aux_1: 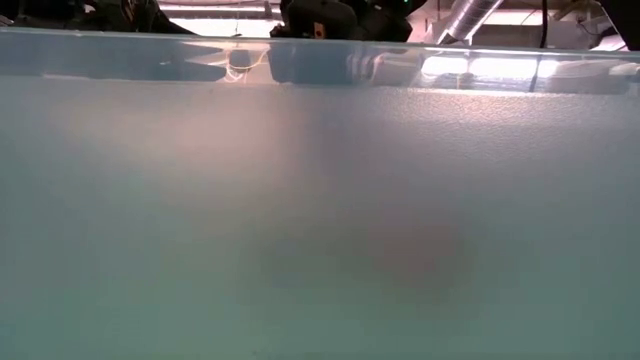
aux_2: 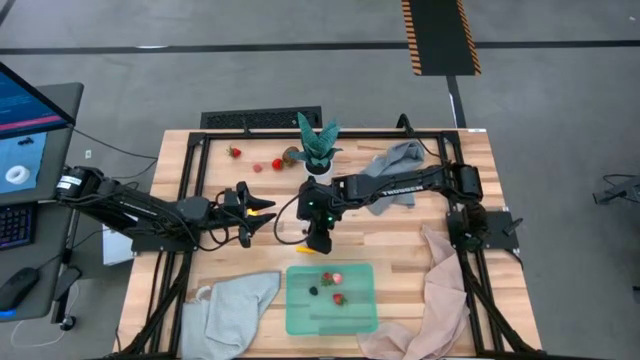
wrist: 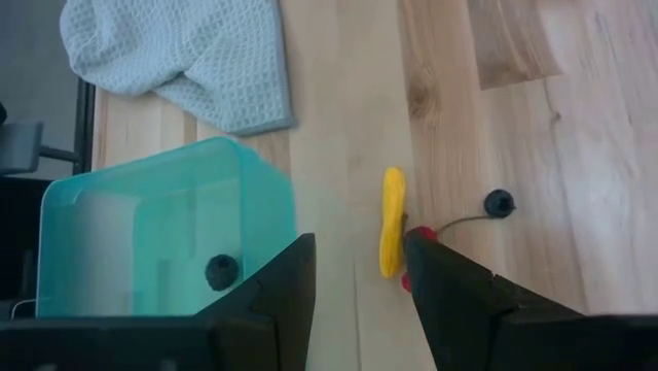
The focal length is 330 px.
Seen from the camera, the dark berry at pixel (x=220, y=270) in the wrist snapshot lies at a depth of 234 mm.
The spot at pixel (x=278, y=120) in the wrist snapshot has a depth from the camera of 245 mm.
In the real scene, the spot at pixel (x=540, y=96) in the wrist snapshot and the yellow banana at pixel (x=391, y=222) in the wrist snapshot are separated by 108 mm, point to point.
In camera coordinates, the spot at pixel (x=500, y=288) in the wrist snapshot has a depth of 68 mm.
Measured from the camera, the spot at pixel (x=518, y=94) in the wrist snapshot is 189 mm away.
